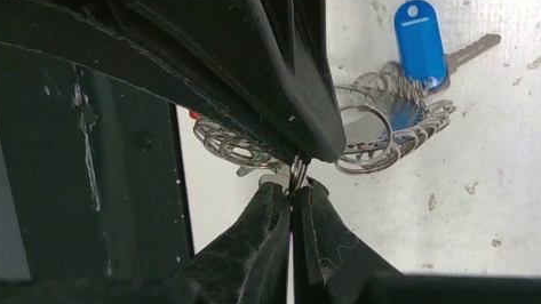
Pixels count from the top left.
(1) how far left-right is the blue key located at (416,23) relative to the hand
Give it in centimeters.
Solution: The lateral offset of the blue key located at (416,23) from the gripper fingertips is 6.5 cm to the right.
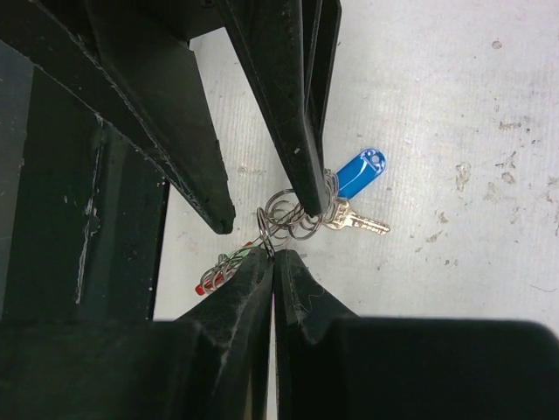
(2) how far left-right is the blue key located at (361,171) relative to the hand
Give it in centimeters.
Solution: The lateral offset of the blue key located at (361,171) from the gripper fingertips is 6.5 cm to the right.
